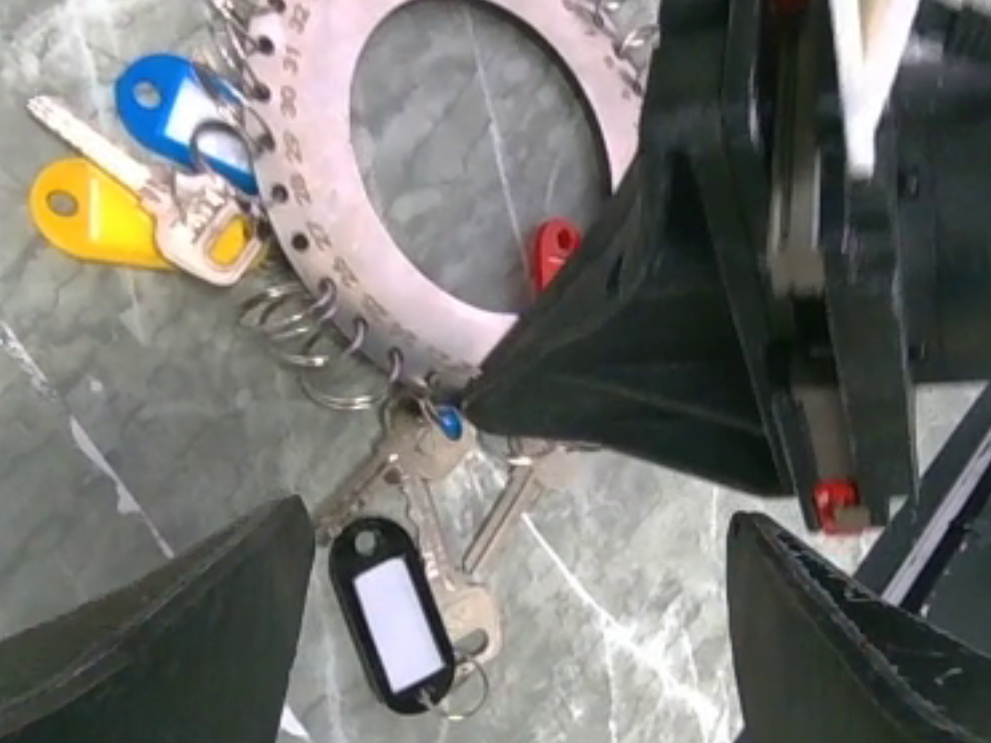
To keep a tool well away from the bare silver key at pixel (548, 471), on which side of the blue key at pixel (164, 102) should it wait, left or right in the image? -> left
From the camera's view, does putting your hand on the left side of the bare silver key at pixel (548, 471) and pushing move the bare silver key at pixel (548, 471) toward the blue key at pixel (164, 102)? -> no
